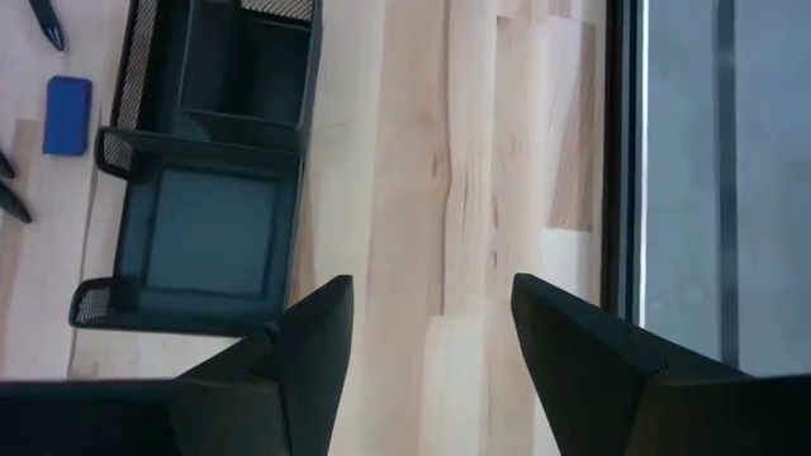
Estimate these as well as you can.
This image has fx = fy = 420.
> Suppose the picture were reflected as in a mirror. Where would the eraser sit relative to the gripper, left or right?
Right
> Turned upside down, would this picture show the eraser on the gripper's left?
No
